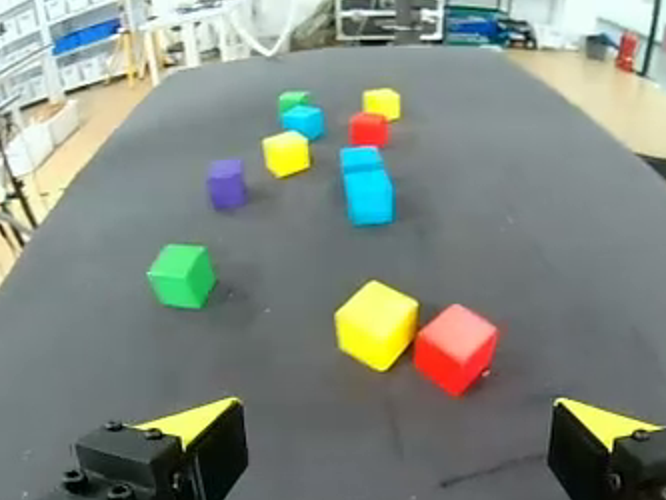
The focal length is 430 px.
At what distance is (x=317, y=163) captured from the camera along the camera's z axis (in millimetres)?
409

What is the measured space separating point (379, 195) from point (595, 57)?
515.5 centimetres

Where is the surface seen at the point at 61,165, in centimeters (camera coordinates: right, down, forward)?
(-192.1, -57.8, 245.7)

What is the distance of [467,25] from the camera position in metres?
3.860

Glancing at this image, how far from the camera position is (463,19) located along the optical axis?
3.824 metres

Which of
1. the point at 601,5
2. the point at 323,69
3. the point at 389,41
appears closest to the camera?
the point at 323,69

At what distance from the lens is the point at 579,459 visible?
7.5 centimetres

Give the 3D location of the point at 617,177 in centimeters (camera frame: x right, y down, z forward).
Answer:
(28.8, -7.8, 35.9)

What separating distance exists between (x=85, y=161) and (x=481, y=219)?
9.182 feet

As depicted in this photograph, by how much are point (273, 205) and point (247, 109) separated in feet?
0.836

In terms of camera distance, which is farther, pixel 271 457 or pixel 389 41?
pixel 389 41

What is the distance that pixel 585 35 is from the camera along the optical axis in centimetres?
414.9

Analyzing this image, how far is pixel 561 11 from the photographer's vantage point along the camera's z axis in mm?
4038

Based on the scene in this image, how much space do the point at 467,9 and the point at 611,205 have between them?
4.531 meters

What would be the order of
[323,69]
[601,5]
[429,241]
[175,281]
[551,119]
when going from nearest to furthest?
[175,281], [429,241], [551,119], [323,69], [601,5]

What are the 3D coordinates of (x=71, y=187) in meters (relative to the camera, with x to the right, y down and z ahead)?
(-0.321, -0.075, 0.436)

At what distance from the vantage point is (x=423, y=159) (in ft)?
1.309

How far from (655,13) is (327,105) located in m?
4.767

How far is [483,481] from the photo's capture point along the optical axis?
0.540 feet

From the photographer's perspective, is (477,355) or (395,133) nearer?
(477,355)

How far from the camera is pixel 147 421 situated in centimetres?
20.6

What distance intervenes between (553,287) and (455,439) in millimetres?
132

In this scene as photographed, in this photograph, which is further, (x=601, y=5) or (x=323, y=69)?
(x=601, y=5)
